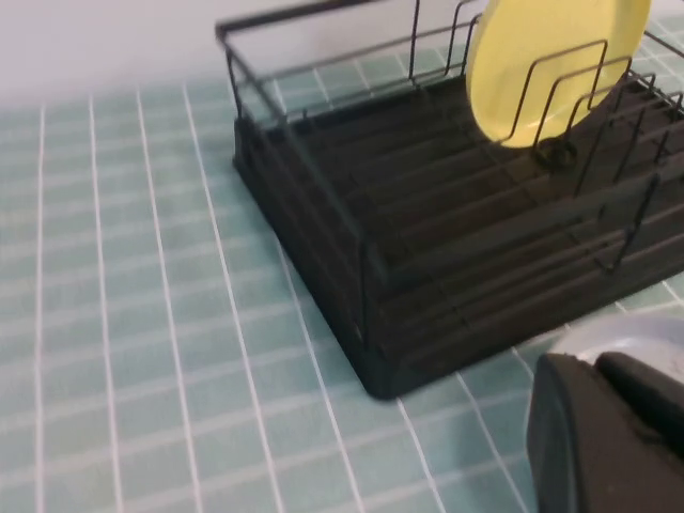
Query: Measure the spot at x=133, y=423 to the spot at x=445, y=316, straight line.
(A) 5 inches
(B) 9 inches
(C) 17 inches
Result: (B) 9 inches
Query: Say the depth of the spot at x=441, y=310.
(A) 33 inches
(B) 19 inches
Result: (B) 19 inches
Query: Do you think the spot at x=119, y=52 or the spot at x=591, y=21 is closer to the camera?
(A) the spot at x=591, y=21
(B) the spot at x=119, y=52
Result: (A) the spot at x=591, y=21
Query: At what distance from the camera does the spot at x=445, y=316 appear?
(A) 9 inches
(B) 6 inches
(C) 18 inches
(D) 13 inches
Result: (C) 18 inches
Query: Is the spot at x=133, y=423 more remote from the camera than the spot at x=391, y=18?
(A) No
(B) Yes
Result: (A) No
